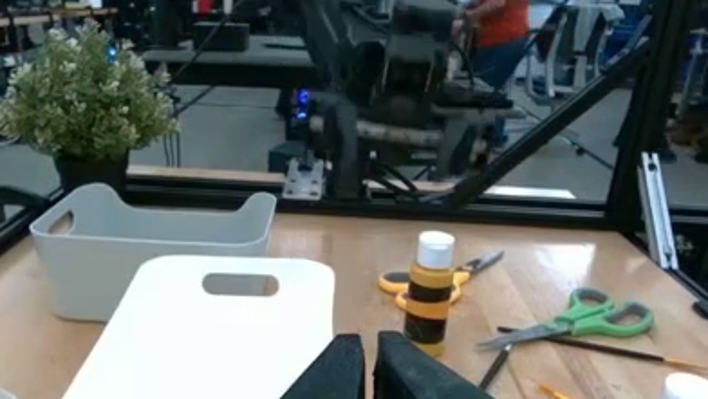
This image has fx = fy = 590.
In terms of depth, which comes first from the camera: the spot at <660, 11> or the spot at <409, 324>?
the spot at <409, 324>
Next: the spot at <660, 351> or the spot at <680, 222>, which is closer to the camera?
the spot at <660, 351>
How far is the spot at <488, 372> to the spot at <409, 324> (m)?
0.072 metres
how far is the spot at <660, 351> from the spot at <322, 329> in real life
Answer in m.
0.303 metres
